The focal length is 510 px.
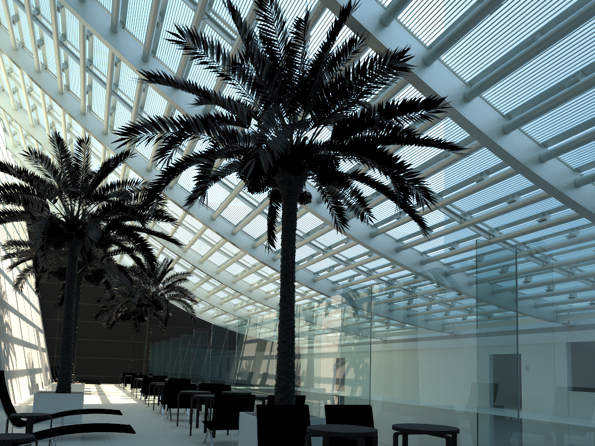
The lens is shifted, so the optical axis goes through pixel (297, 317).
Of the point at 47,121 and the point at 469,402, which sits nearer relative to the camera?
the point at 469,402

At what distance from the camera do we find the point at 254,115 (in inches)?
327

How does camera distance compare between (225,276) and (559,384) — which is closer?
(559,384)

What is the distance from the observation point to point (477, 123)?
8.87 m

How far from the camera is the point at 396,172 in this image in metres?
7.04

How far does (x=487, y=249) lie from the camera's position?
197 inches

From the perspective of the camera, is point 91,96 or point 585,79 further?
point 91,96

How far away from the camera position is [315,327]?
961 centimetres

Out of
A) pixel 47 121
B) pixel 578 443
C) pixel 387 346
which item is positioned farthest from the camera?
pixel 47 121

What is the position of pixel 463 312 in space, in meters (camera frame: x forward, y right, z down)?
(5.81, 1.91, -0.05)

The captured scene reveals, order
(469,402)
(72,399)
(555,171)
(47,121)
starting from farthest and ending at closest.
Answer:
(47,121)
(72,399)
(555,171)
(469,402)

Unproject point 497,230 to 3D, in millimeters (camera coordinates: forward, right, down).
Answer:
(12977, 5113, -2229)

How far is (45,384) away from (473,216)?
25.8 metres

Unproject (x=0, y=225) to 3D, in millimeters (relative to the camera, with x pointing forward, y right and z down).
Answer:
(19837, -11615, -3589)

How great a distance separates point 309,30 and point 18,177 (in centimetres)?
659

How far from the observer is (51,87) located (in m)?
17.6

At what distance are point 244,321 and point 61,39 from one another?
1037 cm

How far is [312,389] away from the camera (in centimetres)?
951

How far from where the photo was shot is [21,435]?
550 centimetres

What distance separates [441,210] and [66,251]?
1208 centimetres

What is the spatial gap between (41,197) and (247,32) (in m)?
6.94

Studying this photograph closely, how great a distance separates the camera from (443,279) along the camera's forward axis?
6.20m

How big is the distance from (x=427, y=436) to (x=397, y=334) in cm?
147
